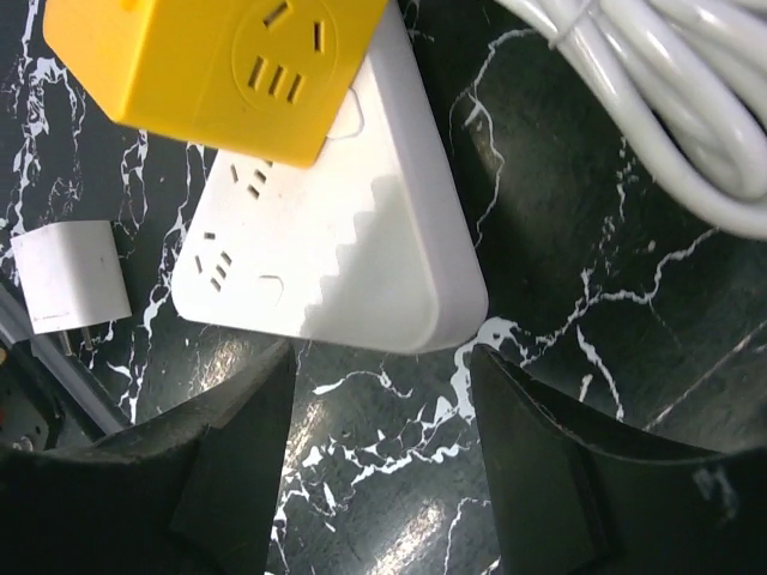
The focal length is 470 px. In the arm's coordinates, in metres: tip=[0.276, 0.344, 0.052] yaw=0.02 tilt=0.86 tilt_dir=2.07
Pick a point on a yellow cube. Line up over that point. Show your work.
Yellow cube: pixel (217, 66)
Where the gripper would land: (382, 353)
Offset right in the image ≈ -0.017 m
Offset up in the image ≈ 0.076 m
Image right, in the arm's axes = (cos(yaw), sin(yaw)) = (cos(0.02), sin(0.02)) = (1.000, 0.020)
Image up, in the arm's axes = (-sin(yaw), cos(yaw)) = (-0.020, 1.000)
Move = offset right · image right + offset up · image up = -0.017 · (1.000, 0.020) + 0.076 · (-0.020, 1.000) = (-0.019, 0.076) m
New position = tip + move = (0.276, 0.344) + (-0.019, 0.076) = (0.257, 0.420) m
Distance to move = √((-0.019)² + 0.076²) = 0.078 m
Lined up already (within 0.02 m)? 0.078 ≥ 0.02, so no
